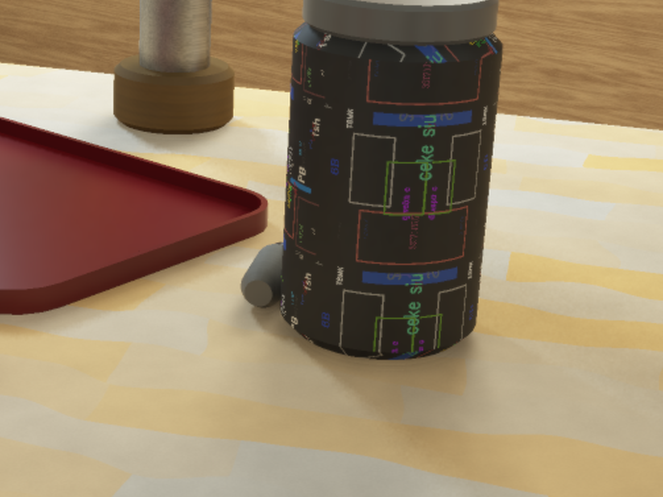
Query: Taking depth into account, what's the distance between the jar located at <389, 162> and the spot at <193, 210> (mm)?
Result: 207
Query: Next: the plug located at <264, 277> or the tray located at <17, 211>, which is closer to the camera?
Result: plug
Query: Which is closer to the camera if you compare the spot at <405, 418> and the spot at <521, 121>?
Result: spot at <405, 418>
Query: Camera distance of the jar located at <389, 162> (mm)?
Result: 561
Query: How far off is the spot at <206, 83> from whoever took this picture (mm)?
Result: 878
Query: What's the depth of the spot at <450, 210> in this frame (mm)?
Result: 575
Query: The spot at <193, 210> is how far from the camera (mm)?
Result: 746
